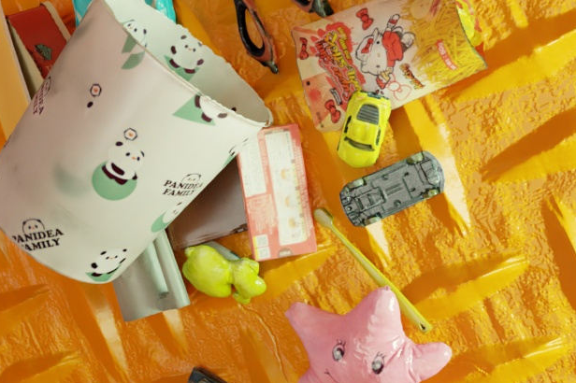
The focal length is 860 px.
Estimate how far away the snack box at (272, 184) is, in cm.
99.9
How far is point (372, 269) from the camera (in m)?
0.983
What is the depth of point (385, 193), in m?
0.941
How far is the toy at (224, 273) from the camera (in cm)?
104.1
